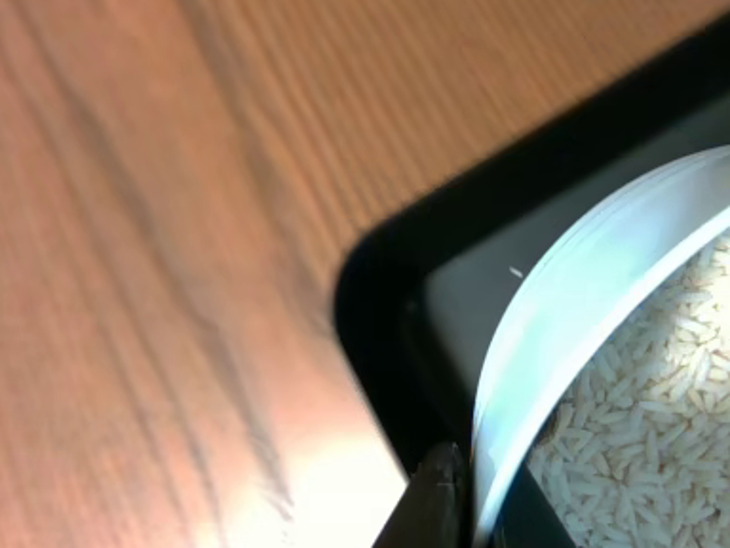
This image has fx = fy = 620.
So how far away from us is the spot at pixel 288,166 in this picture, in cm? No need to be exact.
Answer:
The spot at pixel 288,166 sits 24cm from the camera.
Camera-to-spot at pixel 97,29 range, in cm? No need to be exact.
Answer:
The z-distance from the camera to the spot at pixel 97,29 is 28cm.
Work out whether the spot at pixel 457,324 or the spot at pixel 257,19 is the more distant one.
Answer:
Of the spot at pixel 457,324 and the spot at pixel 257,19, the one farther from the camera is the spot at pixel 257,19.
Of the spot at pixel 96,215 and the spot at pixel 544,63, which has the smaller depth?
Answer:
Of the spot at pixel 96,215 and the spot at pixel 544,63, the lower depth value goes to the spot at pixel 544,63.
How far does the spot at pixel 208,27 lie from the point of view of this shot, in cm? No need to be exact.
Answer:
Relative to the camera, the spot at pixel 208,27 sits at a depth of 26cm.
